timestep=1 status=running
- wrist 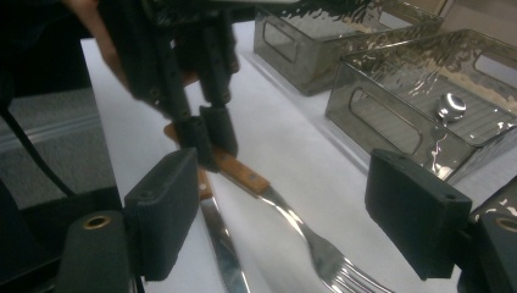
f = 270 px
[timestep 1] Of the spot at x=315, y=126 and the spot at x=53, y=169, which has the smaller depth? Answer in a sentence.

It looks like the spot at x=315, y=126 is nearer.

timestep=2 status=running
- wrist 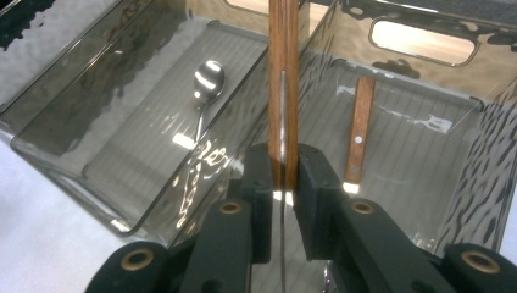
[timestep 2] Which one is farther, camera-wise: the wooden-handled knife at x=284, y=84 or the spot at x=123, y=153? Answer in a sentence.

I think the spot at x=123, y=153.

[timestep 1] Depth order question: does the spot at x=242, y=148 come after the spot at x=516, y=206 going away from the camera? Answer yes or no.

Yes

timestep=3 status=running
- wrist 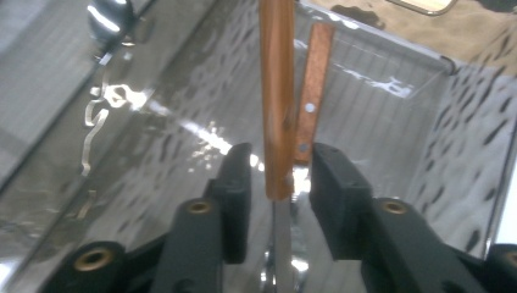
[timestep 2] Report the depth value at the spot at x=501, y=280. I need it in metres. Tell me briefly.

About 0.050m from the camera.

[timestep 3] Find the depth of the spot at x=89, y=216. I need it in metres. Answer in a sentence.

I'd say 0.176m.

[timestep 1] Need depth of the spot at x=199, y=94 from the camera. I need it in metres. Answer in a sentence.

It's 0.342m away.

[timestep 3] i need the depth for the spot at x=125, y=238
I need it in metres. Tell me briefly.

0.174m, roughly.

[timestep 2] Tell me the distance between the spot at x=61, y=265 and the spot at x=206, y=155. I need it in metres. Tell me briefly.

Somewhere around 0.183m.

